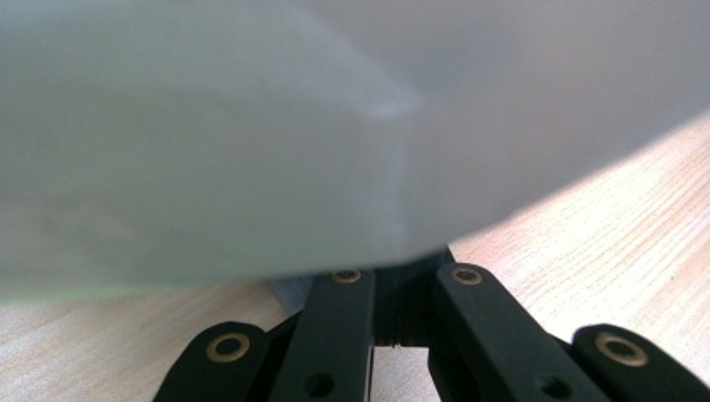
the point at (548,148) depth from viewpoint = 17 cm
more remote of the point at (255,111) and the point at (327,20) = the point at (327,20)
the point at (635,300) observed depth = 13 cm
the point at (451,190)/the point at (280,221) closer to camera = the point at (280,221)
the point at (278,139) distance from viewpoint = 13 cm
